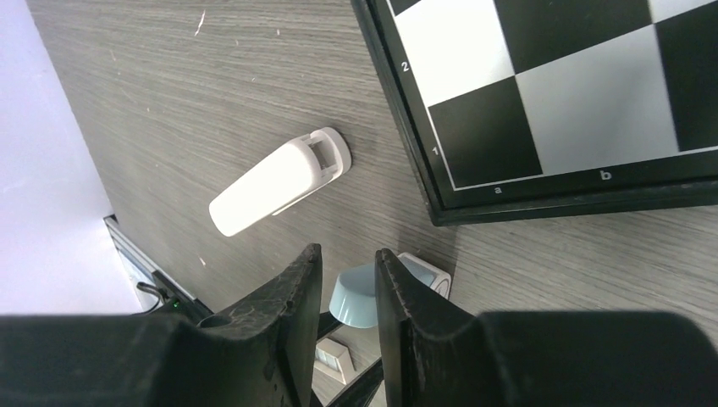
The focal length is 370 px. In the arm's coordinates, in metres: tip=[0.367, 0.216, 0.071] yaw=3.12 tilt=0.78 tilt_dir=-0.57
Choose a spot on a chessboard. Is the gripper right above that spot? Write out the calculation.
Chessboard: pixel (552, 93)
Where the gripper would land: (423, 200)
Gap right in the image ≈ 0.054 m
Gap up in the image ≈ 0.065 m
Image right, in the arm's axes = (cos(yaw), sin(yaw)) = (cos(3.12), sin(3.12)) = (-1.000, 0.022)
Image up, in the arm's axes = (-sin(yaw), cos(yaw)) = (-0.022, -1.000)
Move = gap right * image right + gap up * image up = 0.054 * (-1.000, 0.022) + 0.065 * (-0.022, -1.000) = (-0.055, -0.064) m
Target = tip + move = (0.367, 0.216) + (-0.055, -0.064) = (0.312, 0.152) m
Distance to move = sqrt((-0.055)^2 + (-0.064)^2) = 0.084 m
Lined up (within 0.02 m)? 0.084 >= 0.02, so no
